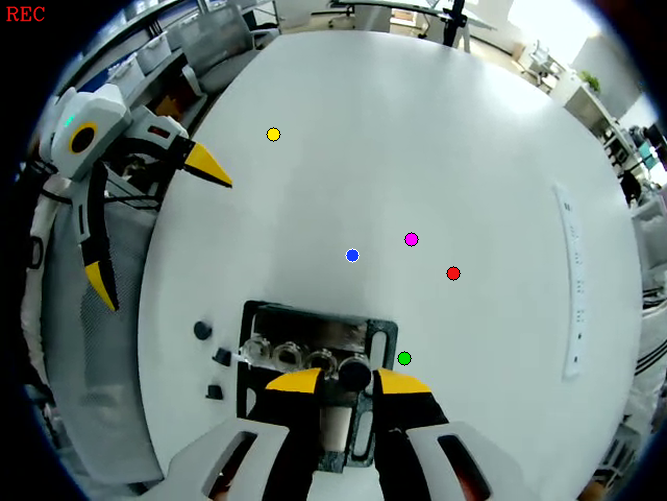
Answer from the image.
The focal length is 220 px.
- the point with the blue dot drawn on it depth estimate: 20 cm.
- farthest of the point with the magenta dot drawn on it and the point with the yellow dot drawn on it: The point with the yellow dot drawn on it.
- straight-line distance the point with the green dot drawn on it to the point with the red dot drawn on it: 9 cm.
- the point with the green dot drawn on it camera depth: 18 cm.
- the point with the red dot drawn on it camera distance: 20 cm.
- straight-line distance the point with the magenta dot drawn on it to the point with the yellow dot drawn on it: 21 cm.
